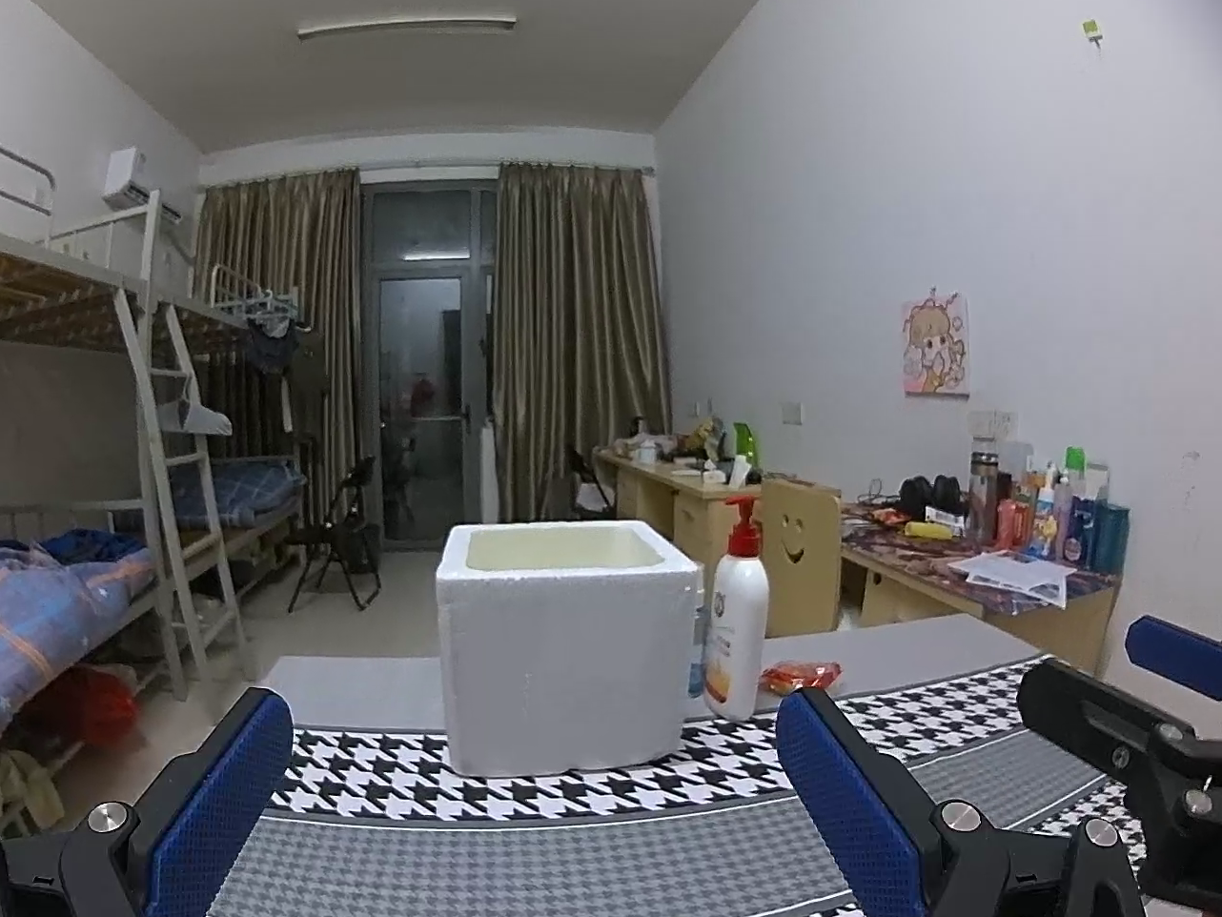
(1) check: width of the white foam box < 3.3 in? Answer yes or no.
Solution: No.
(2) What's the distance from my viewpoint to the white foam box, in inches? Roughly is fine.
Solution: Around 15 in.
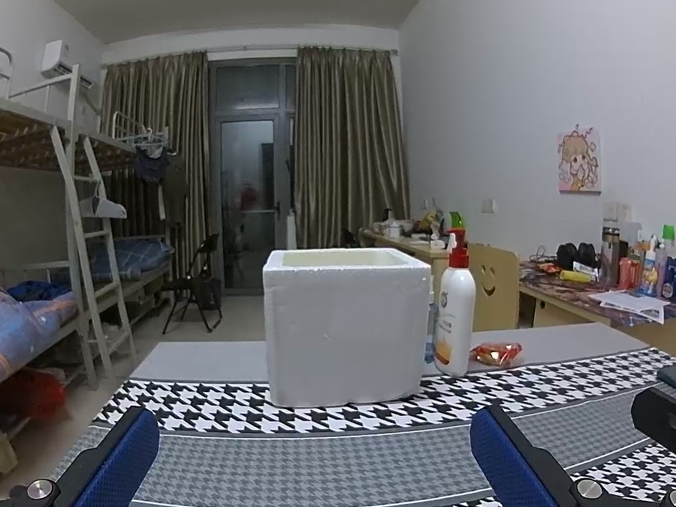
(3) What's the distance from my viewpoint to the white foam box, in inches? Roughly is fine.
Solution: Around 15 in.
